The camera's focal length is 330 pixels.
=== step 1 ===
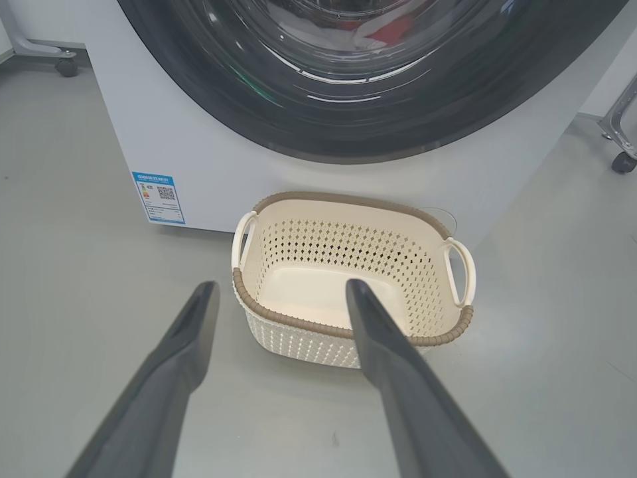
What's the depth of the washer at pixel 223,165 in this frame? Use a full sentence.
The estimated depth of the washer at pixel 223,165 from the camera is 47.1cm.
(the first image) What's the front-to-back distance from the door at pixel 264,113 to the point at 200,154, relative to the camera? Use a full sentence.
Seen from the camera, the point at 200,154 lies further off than the door at pixel 264,113 by about 8.5cm.
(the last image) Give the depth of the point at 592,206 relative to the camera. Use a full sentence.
Looking through the camera, the point at 592,206 is about 86.7cm away.
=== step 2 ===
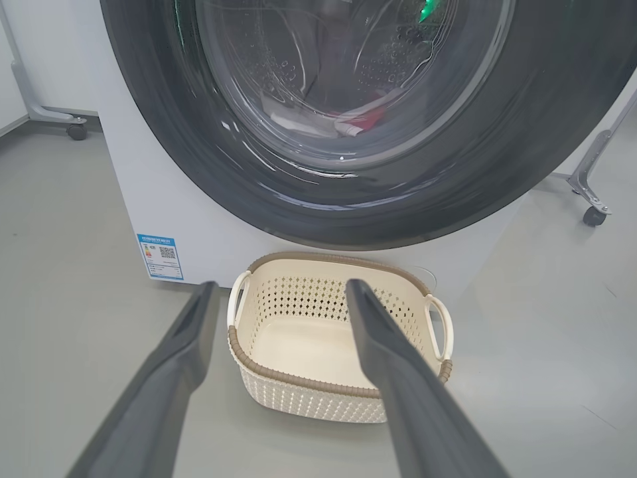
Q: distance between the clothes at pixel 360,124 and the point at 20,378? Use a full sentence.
The clothes at pixel 360,124 and the point at 20,378 are 63.8cm apart.
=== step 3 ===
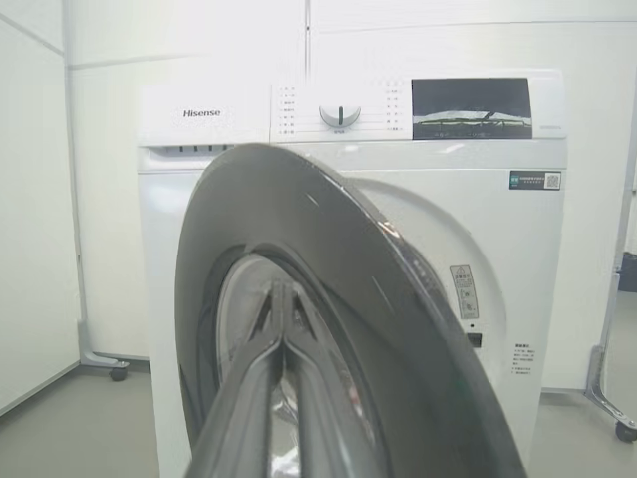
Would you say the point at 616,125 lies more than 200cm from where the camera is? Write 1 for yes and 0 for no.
0
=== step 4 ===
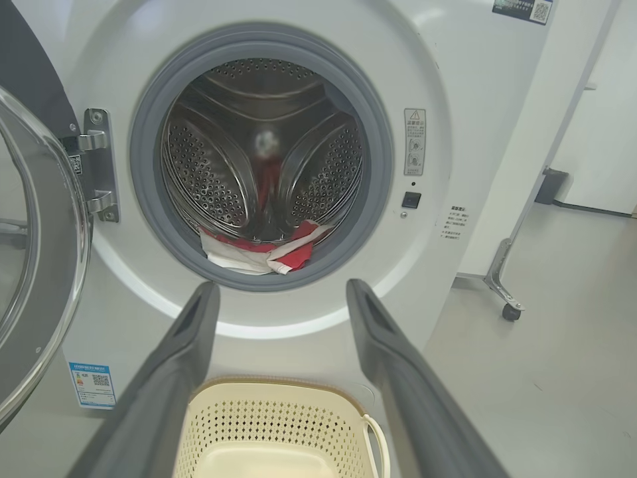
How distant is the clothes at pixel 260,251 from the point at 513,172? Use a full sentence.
Going straight from the point at 513,172 to the clothes at pixel 260,251 covers 94.6cm.
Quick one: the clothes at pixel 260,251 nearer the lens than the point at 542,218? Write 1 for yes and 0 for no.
1
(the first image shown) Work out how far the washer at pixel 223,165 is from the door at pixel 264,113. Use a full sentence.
The segment joining the washer at pixel 223,165 and the door at pixel 264,113 has a length of 13.0cm.
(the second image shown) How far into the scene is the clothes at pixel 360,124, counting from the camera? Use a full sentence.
The camera depth at the clothes at pixel 360,124 is 44.7cm.
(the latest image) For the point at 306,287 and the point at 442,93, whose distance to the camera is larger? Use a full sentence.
Of the point at 306,287 and the point at 442,93, the camera is farther from the point at 306,287.
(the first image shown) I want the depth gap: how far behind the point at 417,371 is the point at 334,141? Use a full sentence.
The point at 334,141 is farther from the camera than the point at 417,371 by 32.0cm.
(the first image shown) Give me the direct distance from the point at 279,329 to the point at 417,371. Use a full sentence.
A string stretched from the point at 279,329 to the point at 417,371 would measure 30.5cm.
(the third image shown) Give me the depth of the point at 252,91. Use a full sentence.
The z-distance from the camera to the point at 252,91 is 44.1cm.
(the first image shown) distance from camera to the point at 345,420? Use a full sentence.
The range from the camera to the point at 345,420 is 42.7cm.
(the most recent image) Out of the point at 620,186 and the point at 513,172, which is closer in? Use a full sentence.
Out of the point at 620,186 and the point at 513,172, closest to the camera is the point at 513,172.
